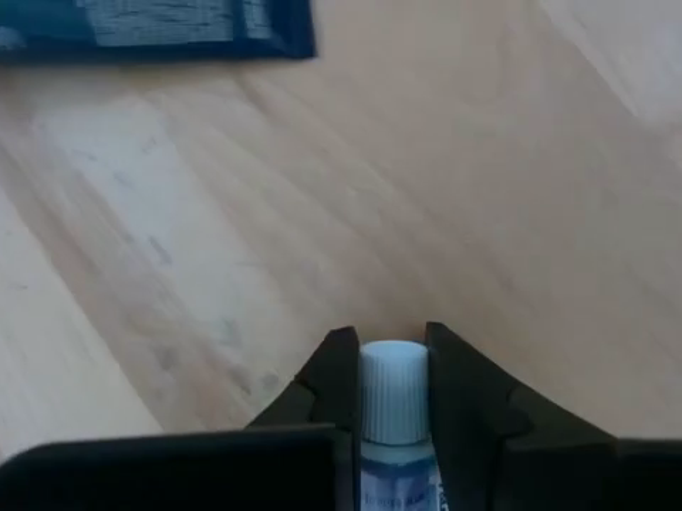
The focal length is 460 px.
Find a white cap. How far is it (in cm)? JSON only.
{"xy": [395, 359], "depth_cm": 8.9}
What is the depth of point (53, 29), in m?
0.099
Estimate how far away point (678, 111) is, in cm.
9.9
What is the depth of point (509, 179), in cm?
10.3
